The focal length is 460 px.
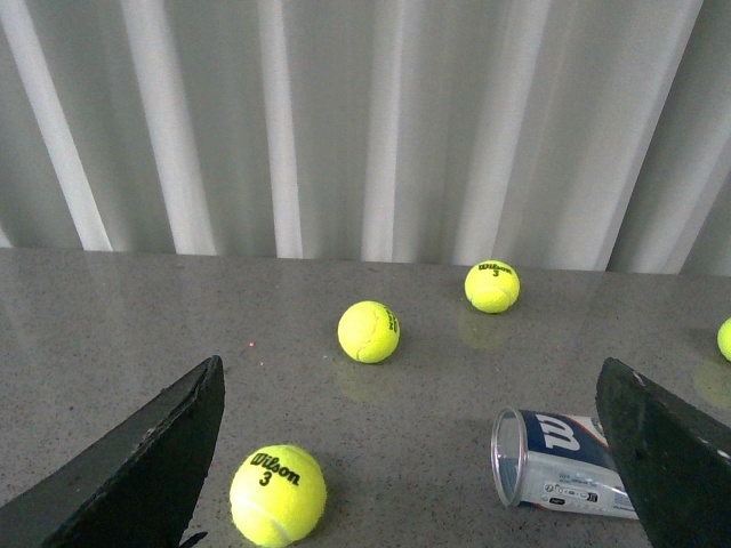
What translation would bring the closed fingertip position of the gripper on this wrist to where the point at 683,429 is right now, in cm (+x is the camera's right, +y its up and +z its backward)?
(4.4, -0.4, 2.6)

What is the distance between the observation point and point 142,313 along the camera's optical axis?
0.57 meters

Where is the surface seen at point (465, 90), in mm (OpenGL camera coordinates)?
(133, 251, -599)

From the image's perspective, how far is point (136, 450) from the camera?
7.0cm

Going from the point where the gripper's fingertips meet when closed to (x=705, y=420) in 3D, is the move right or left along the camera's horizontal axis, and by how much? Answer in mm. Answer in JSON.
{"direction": "right", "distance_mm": 50}

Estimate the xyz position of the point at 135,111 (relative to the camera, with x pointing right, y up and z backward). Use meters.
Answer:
(-0.307, 0.227, -0.605)

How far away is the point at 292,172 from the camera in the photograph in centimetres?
62.4

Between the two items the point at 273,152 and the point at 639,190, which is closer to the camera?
the point at 273,152

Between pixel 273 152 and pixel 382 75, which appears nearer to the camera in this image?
pixel 382 75

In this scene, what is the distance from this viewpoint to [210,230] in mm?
678

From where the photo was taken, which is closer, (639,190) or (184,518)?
(184,518)

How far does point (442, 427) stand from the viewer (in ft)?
1.44

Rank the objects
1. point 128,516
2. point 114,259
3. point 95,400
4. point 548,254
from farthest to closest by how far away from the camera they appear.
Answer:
point 548,254 > point 114,259 > point 95,400 > point 128,516

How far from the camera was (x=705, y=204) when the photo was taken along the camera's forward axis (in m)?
0.67

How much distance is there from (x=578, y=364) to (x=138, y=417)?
54.1cm

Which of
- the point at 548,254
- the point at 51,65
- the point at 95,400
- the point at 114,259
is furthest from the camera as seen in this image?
the point at 548,254

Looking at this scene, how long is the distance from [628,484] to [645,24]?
25.12 inches

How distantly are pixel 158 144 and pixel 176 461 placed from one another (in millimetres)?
618

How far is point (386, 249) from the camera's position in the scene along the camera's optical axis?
703 mm

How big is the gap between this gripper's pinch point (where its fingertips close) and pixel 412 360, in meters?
0.42

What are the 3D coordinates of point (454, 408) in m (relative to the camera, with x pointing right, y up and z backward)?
(0.090, -0.129, -0.461)

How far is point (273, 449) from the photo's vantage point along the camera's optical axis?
0.34 metres

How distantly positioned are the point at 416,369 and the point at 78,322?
1.335 feet

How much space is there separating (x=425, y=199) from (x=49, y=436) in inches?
20.76

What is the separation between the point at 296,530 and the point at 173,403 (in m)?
0.27

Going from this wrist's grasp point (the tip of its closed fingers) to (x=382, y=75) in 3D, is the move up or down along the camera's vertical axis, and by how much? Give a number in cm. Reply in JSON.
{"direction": "up", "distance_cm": 27.7}

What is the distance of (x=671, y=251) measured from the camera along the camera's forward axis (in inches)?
27.67
